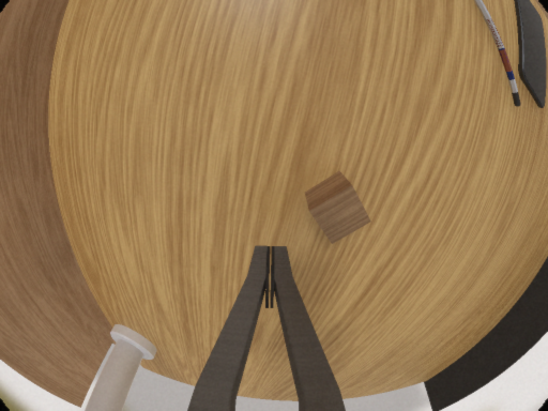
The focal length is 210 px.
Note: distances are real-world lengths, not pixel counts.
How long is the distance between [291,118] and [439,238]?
15.9 cm

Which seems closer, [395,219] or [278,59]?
[278,59]

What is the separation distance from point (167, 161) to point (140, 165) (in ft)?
0.079

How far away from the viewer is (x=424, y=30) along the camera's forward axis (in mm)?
75

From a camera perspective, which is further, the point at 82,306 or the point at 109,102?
the point at 82,306

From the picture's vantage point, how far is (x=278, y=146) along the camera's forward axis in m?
0.118

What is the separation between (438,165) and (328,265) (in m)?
0.115

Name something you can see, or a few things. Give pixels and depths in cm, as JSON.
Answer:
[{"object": "cube", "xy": [336, 207], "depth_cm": 10.5}]

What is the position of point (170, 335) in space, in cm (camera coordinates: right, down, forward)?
(-14.5, 18.3, 22.8)

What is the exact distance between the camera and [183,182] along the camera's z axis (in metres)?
0.130

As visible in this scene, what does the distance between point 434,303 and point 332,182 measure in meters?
0.220

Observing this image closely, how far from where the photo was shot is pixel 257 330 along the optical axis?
7.89 inches

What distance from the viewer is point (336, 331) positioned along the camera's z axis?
0.198m

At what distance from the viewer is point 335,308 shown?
0.588 ft

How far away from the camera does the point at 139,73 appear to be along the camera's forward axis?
3.83 inches

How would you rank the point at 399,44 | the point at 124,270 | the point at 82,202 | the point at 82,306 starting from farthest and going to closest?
the point at 82,306, the point at 124,270, the point at 82,202, the point at 399,44

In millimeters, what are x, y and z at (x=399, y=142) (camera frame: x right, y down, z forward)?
(80, -40, 112)

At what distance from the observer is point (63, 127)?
0.110 m
